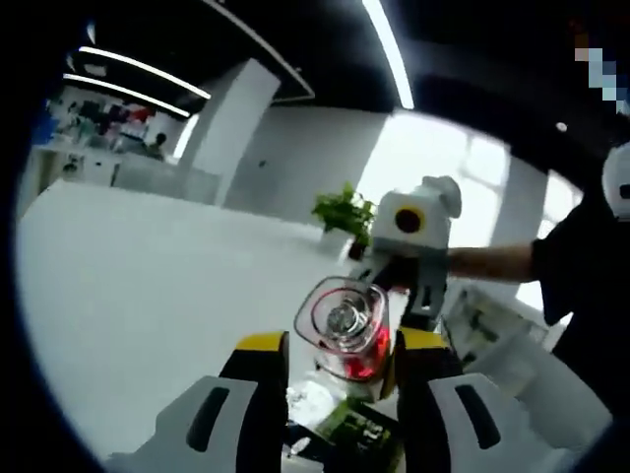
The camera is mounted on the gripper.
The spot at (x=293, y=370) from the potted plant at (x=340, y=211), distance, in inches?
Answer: 33.8
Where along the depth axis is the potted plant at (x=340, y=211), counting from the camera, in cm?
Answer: 102.2
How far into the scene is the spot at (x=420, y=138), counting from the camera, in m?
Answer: 2.205
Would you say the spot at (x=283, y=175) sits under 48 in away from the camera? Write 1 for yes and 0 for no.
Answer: 0
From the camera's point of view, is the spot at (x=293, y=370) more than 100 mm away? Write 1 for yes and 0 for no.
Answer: 1
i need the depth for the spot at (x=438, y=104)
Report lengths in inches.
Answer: 79.4
